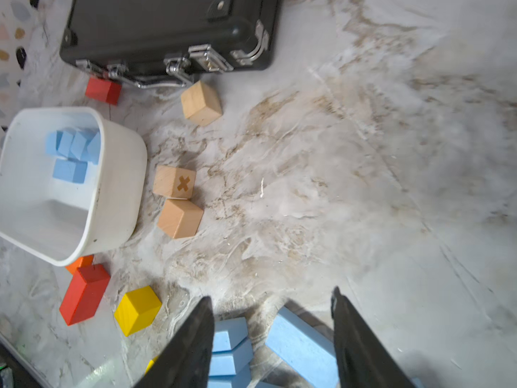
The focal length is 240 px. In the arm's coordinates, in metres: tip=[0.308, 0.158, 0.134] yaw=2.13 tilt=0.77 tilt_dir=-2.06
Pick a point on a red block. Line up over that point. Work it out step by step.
Red block: at (84, 293)
Spot straight below the gripper: (337, 263)
Gap right in the picture: about -0.301 m
Gap up in the picture: about -0.051 m
Picture right, in the arm's axes = (cos(yaw), sin(yaw)) = (cos(2.13), sin(2.13)) = (-0.531, 0.848)
Picture up, in the arm's axes = (-sin(yaw), cos(yaw)) = (-0.848, -0.531)
Move = gap right * picture right + gap up * picture up = -0.301 * (-0.531, 0.848) + (-0.051) * (-0.848, -0.531) = (0.203, -0.228) m
Target = tip + move = (0.308, 0.158) + (0.203, -0.228) = (0.511, -0.070) m
Length of the move = sqrt(0.203^2 + (-0.228)^2) = 0.305 m
Already lined up (within 0.02 m)? 0.305 >= 0.02, so no
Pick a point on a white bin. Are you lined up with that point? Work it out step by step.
White bin: at (63, 220)
Spot straight below the gripper: (337, 263)
Gap right in the picture: about -0.402 m
Gap up in the picture: about 0.030 m
Picture right, in the arm's axes = (cos(yaw), sin(yaw)) = (cos(2.13), sin(2.13)) = (-0.531, 0.848)
Picture up, in the arm's axes = (-sin(yaw), cos(yaw)) = (-0.848, -0.531)
Move = gap right * picture right + gap up * picture up = -0.402 * (-0.531, 0.848) + 0.030 * (-0.848, -0.531) = (0.188, -0.357) m
Target = tip + move = (0.308, 0.158) + (0.188, -0.357) = (0.496, -0.199) m
Length of the move = sqrt(0.188^2 + (-0.357)^2) = 0.403 m
Lined up (within 0.02 m)? 0.403 >= 0.02, so no
